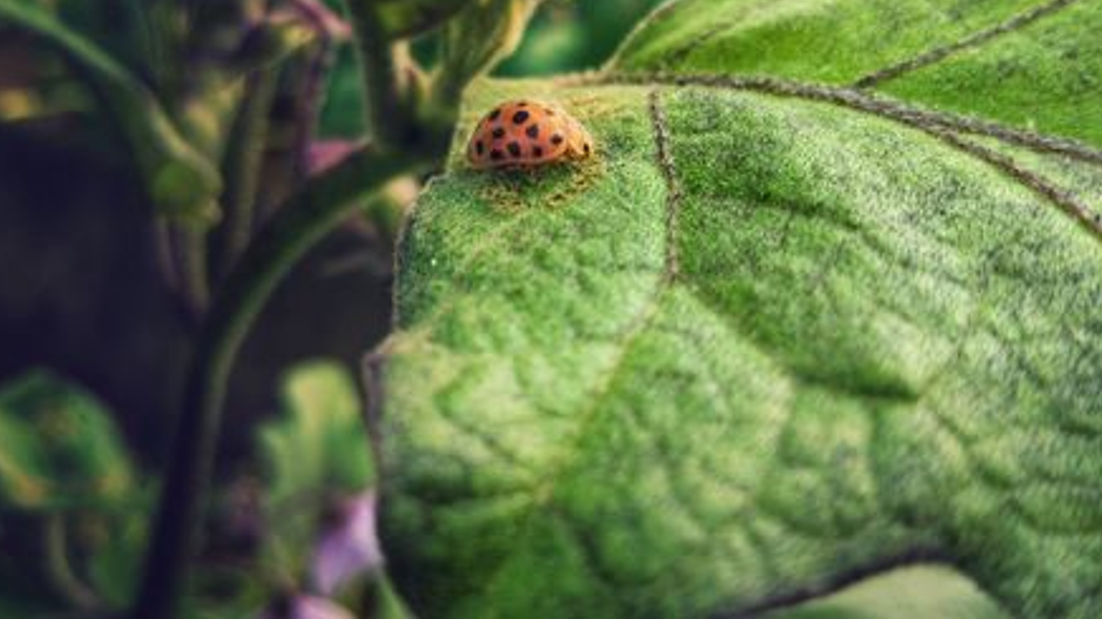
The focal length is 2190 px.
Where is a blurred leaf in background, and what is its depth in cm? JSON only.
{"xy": [312, 458], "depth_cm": 22.8}
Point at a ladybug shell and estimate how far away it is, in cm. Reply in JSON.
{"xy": [526, 137], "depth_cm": 13.2}
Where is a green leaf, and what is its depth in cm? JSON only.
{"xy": [49, 445], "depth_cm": 20.9}
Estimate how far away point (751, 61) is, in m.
0.147
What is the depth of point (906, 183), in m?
0.132
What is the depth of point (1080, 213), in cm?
13.2
